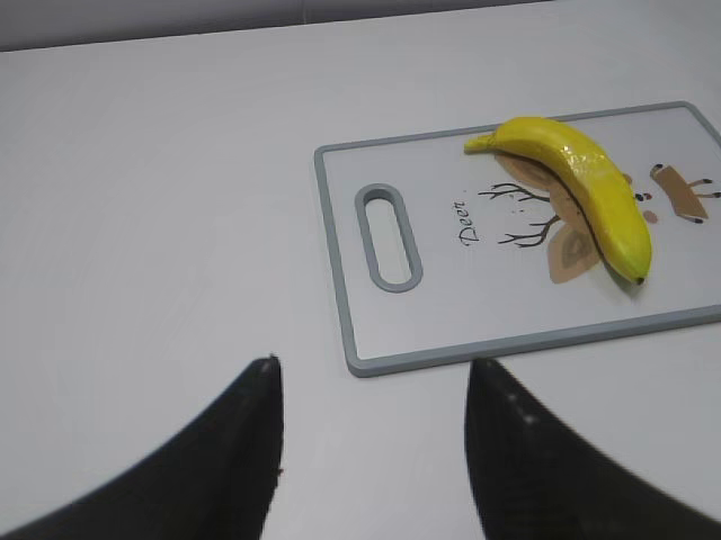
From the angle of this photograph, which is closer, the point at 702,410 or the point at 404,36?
the point at 702,410

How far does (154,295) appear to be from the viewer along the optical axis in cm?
41.3

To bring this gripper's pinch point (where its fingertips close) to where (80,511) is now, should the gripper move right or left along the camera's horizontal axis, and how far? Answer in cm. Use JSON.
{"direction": "left", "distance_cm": 3.5}

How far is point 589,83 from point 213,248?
0.40m

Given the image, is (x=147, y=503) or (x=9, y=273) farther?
(x=9, y=273)

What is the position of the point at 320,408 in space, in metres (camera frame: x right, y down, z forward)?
(-0.028, 0.100, 0.355)

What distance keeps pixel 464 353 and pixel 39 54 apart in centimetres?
58.0

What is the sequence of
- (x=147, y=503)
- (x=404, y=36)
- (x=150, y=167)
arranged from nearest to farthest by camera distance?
1. (x=147, y=503)
2. (x=150, y=167)
3. (x=404, y=36)

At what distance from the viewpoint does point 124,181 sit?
0.49 metres

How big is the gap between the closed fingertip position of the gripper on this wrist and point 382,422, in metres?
0.24

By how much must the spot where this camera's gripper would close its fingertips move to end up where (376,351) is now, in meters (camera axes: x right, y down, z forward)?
(0.007, 0.034, 0.254)

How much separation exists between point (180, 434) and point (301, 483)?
0.27 m

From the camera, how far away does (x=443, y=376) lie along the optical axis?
0.37m

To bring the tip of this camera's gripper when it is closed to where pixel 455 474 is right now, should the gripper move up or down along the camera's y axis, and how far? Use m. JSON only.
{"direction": "down", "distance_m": 0.098}

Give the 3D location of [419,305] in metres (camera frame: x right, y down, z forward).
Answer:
(0.040, 0.037, 0.395)

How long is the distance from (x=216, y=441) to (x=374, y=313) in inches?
12.24

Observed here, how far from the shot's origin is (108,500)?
0.221ft

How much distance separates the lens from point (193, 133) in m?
0.53

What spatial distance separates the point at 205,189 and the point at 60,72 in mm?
265

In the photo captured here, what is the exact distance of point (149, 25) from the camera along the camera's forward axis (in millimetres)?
642

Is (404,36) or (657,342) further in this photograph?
(404,36)

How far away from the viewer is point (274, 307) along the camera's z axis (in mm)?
403

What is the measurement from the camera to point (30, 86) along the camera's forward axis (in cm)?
58.7

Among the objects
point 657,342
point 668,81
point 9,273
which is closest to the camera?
point 657,342

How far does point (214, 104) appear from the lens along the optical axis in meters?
0.56

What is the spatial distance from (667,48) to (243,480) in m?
0.64

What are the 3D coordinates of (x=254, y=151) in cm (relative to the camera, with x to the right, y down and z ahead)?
(-10.1, -9.5, 50.9)
